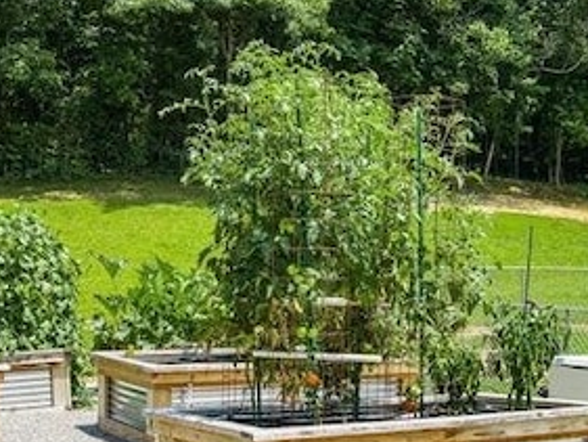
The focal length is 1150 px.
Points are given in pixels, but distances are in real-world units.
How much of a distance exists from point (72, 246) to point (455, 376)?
1580 centimetres

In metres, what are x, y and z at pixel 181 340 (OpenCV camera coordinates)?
(-1.01, 1.07, 10.22)

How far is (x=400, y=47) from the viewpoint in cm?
3286

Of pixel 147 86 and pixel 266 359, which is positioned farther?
pixel 147 86

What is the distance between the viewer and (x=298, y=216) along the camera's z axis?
21.2 feet

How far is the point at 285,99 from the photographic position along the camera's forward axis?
21.8 ft

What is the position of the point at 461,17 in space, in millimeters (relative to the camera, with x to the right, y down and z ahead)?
(4691, -5700, 33540)

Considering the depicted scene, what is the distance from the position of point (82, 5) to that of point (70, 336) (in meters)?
22.6

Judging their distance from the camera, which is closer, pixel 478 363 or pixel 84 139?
pixel 478 363

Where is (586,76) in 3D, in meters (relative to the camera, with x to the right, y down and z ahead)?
(8.84, -4.34, 36.18)

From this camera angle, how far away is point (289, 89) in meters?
6.71

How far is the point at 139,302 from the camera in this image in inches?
408

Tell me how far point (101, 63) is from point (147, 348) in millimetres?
21481

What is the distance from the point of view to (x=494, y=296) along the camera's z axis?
7541 millimetres

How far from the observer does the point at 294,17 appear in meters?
28.8

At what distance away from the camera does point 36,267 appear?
10380 millimetres

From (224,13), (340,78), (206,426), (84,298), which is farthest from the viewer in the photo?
(224,13)

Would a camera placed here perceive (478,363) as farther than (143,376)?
No

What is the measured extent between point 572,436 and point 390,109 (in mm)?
2265

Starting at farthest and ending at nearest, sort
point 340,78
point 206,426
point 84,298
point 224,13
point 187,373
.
point 224,13
point 84,298
point 187,373
point 340,78
point 206,426

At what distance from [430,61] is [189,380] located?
25.5 metres

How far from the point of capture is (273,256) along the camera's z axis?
651cm

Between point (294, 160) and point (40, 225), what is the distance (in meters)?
4.88
